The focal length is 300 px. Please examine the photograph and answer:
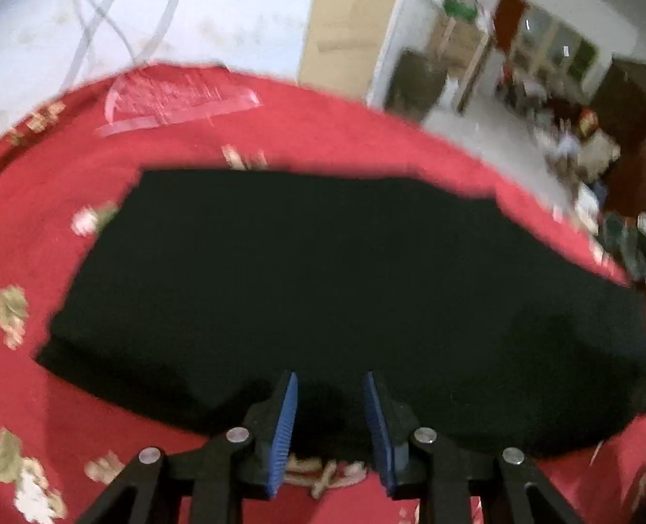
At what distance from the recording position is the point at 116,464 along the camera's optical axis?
0.306ft

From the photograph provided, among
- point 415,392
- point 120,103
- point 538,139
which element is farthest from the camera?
point 538,139

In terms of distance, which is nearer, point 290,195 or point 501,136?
point 290,195

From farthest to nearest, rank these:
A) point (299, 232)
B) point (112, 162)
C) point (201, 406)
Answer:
1. point (112, 162)
2. point (299, 232)
3. point (201, 406)

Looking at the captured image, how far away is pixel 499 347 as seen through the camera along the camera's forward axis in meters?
0.17

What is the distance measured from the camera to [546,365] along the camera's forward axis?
0.529 ft

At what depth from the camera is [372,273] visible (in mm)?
181

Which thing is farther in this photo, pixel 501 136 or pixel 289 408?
pixel 501 136

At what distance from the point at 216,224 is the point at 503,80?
492.8 cm

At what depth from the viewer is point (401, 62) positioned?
4.828ft

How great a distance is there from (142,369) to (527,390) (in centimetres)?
23.2

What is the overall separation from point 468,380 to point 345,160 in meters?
0.21

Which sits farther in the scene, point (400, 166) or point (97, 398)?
point (400, 166)

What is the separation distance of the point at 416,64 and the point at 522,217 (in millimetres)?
1607

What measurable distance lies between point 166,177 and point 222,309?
5.21 inches

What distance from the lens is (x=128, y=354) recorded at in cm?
12.7

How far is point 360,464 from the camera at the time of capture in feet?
0.39

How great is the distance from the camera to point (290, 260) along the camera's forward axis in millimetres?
177

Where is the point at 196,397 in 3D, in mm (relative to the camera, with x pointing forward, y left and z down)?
(123, 61, 63)

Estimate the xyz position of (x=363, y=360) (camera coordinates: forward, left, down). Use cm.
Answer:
(14.8, -2.1, 5.1)

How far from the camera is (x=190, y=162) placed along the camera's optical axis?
228 millimetres

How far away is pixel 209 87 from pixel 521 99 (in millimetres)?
4691

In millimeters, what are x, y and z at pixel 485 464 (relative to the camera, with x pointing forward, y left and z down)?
(60, -46, 56)
